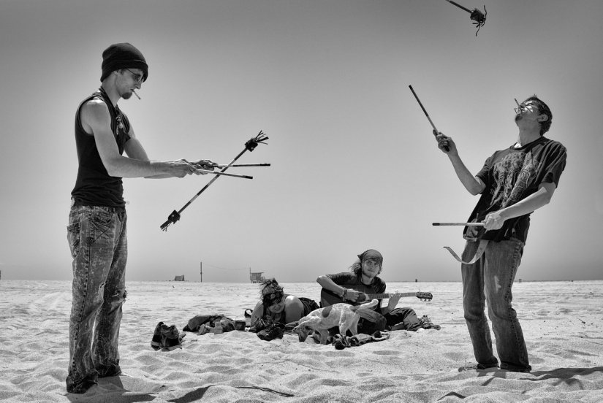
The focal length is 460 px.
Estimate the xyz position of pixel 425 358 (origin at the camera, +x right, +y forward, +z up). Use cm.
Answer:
(110, 413, -140)

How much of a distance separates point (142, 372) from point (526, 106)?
3600 millimetres

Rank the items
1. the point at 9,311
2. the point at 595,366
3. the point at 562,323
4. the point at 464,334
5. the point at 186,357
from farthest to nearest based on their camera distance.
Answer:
the point at 9,311 > the point at 562,323 > the point at 464,334 > the point at 186,357 > the point at 595,366

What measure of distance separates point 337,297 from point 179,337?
2197 mm

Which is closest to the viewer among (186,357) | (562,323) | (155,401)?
(155,401)

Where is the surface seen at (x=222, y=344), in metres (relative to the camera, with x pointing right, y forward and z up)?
(-0.82, 4.84, -1.49)

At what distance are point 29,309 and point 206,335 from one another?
200 inches

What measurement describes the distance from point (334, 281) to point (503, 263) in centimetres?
326

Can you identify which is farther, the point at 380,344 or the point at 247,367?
the point at 380,344

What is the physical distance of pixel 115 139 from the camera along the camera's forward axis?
10.4ft

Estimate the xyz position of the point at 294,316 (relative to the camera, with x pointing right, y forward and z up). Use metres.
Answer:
(-0.09, 6.12, -1.52)

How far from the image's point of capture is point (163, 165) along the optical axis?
304 cm

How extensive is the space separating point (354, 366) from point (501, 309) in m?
1.31

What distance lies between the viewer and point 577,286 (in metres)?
20.5

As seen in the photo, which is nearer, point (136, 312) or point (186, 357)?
point (186, 357)

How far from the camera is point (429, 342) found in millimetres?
4957

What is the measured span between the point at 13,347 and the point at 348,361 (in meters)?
3.36

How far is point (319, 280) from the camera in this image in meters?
6.44

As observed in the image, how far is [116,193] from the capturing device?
10.4 feet

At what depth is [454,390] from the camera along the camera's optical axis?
9.35ft

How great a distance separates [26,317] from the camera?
24.4ft

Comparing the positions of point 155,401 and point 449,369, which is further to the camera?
point 449,369

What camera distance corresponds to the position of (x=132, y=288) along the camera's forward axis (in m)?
21.6
